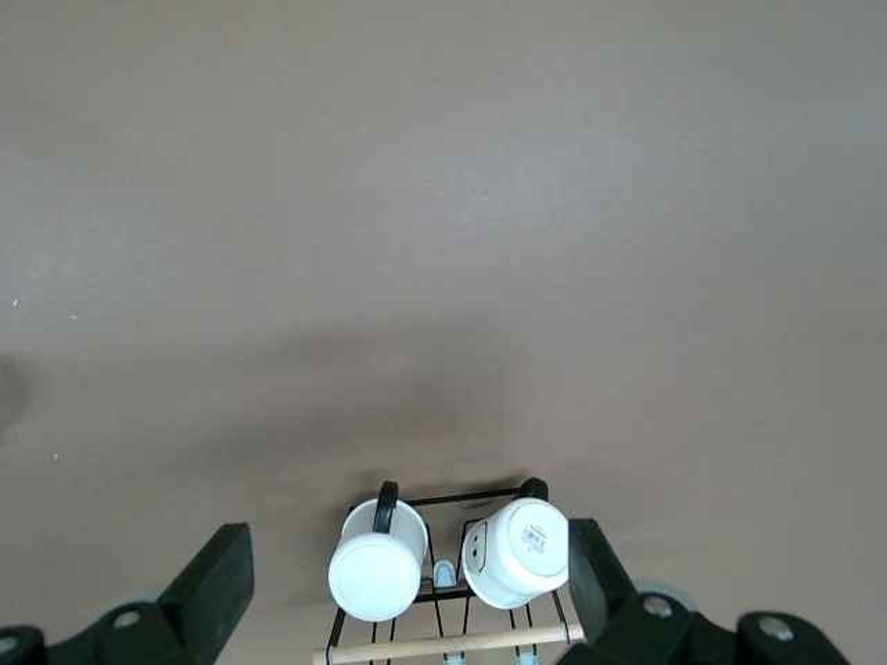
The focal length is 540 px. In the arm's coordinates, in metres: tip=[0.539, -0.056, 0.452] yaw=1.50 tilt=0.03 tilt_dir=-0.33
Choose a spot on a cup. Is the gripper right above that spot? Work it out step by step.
Cup: at (383, 543)
Spot straight below the gripper: (436, 330)
Offset right in the image ~ -0.050 m
Offset up in the image ~ -0.181 m
Image right, in the arm's axes = (cos(yaw), sin(yaw)) = (cos(1.50), sin(1.50)) = (0.071, 0.997)
Image up, in the arm's axes = (-sin(yaw), cos(yaw)) = (-0.997, 0.071)
Move = offset right * image right + offset up * image up = -0.050 * (0.071, 0.997) + (-0.181) * (-0.997, 0.071) = (0.177, -0.063) m
Goal = tip + move = (0.539, -0.056) + (0.177, -0.063) = (0.716, -0.119) m
Distance to move = sqrt(0.177**2 + (-0.063)**2) = 0.188 m
Lined up (within 0.02 m)? 0.188 >= 0.02, so no
